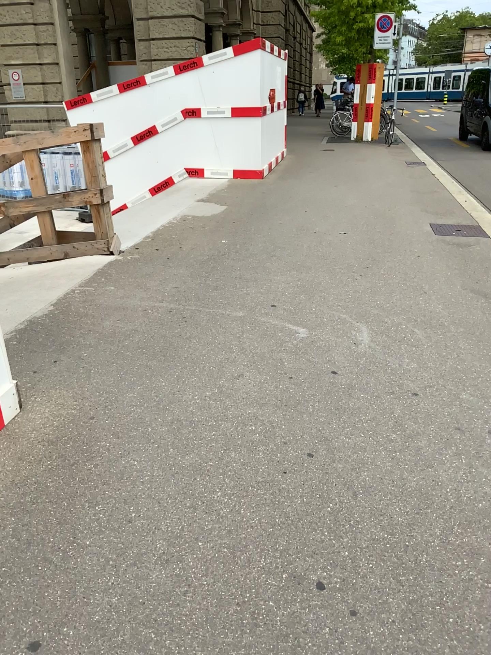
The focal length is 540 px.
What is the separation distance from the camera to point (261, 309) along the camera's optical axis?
12.0 feet

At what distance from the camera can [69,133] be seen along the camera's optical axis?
15.0 feet

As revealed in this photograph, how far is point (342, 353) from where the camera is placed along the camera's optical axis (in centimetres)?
307

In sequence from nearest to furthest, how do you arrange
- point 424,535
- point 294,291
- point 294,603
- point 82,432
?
point 294,603 → point 424,535 → point 82,432 → point 294,291

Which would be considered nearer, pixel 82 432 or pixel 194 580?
pixel 194 580

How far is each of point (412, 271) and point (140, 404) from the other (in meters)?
2.72

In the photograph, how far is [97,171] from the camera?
471 cm

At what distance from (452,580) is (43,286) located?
339 cm

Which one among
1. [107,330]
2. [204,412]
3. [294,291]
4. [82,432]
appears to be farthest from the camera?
[294,291]

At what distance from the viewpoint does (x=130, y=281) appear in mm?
4180

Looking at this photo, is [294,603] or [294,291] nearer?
[294,603]

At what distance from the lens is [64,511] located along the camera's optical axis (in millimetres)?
1933

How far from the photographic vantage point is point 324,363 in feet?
9.71

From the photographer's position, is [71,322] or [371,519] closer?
[371,519]

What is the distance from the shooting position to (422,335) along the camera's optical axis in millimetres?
3311

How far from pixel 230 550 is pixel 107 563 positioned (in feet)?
1.28

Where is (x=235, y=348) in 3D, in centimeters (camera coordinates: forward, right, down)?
(313, -6, 13)

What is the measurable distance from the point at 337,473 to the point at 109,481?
0.88m

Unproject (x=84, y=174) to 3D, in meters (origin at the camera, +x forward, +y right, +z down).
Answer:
(4.66, -1.39, -1.30)

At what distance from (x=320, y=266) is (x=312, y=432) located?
7.80ft

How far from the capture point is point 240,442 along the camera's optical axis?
7.60ft

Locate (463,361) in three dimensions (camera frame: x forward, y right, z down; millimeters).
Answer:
(3018, 1202, 195)

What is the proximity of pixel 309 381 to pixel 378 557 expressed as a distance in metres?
1.14
